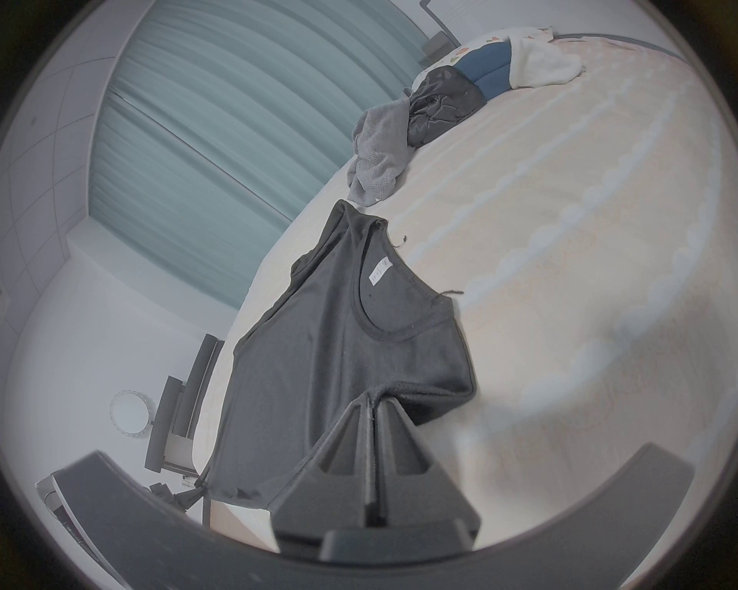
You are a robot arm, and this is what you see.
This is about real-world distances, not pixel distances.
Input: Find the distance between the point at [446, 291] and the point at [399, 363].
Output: Just about 6.4 cm.
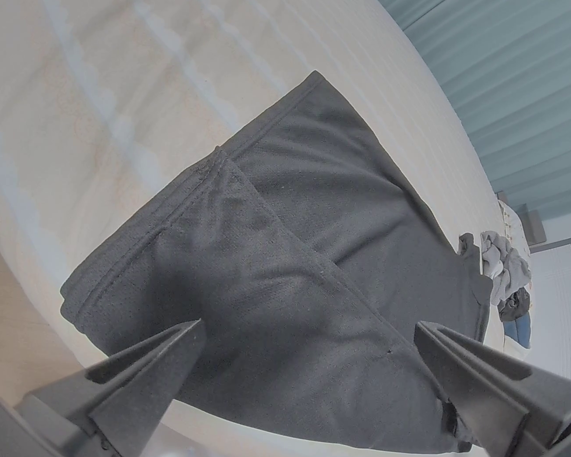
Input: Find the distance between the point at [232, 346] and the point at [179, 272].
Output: Just about 5.3 cm.
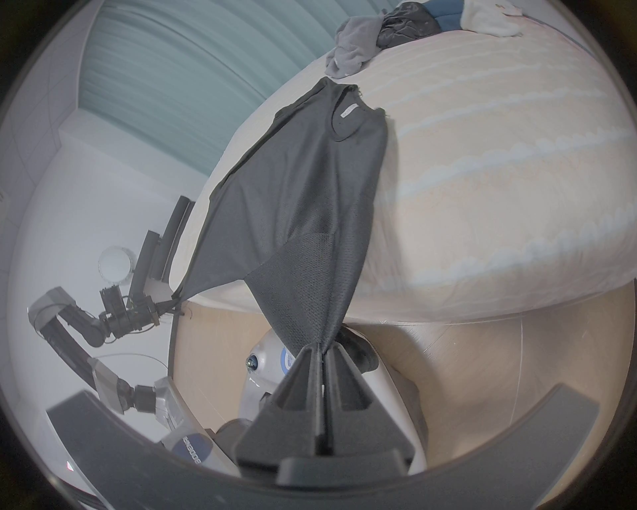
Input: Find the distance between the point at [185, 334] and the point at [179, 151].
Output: Just about 249.8 cm.
